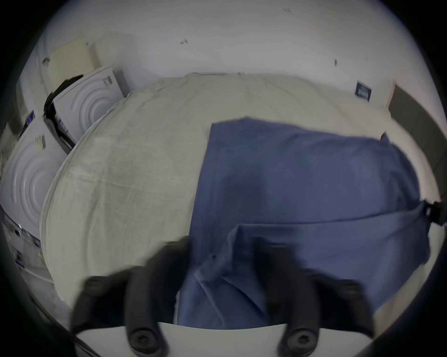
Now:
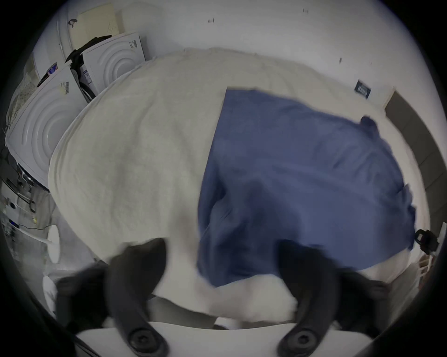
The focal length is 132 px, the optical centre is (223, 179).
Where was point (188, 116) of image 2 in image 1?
[122, 247]
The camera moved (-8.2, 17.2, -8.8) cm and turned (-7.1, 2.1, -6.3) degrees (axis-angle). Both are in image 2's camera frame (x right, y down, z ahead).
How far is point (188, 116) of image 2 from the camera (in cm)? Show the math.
Same point in image 1: (122, 247)
Lens distortion: too large to triangulate
Depth ≈ 21.7 cm
